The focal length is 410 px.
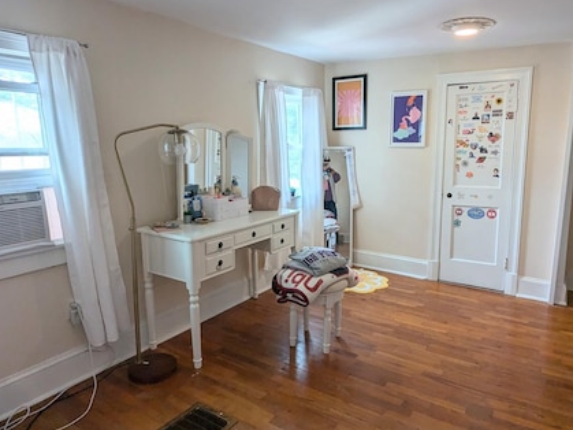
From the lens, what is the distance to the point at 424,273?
4.22 meters

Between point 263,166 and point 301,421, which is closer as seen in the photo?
point 301,421

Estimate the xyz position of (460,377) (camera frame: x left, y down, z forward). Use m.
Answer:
(-1.06, 0.99, 2.46)

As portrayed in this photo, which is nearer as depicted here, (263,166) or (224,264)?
(224,264)

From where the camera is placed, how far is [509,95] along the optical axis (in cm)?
351

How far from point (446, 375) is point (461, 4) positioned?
2237mm

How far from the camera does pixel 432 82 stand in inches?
153

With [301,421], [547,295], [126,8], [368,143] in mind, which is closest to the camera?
[301,421]

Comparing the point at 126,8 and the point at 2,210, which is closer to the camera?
the point at 2,210

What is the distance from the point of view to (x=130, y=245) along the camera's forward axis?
2.79m

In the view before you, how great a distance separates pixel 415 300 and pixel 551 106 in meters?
2.05

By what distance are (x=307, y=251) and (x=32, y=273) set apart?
1617 mm

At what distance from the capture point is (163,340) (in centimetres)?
304

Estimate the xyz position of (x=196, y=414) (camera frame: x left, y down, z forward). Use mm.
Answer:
(468, 1046, 2218)

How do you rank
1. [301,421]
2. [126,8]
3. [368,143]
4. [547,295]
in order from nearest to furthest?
[301,421] < [126,8] < [547,295] < [368,143]

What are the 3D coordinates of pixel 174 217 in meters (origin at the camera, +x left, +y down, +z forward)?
(0.81, 0.01, 3.05)

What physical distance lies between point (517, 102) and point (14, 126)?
12.2 feet

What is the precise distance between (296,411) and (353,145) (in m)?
2.99

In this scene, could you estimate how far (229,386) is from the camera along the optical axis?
246 cm

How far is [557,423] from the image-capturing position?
2030mm

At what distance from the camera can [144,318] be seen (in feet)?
9.52

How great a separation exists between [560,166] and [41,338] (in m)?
3.98

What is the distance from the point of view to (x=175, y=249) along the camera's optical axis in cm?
260
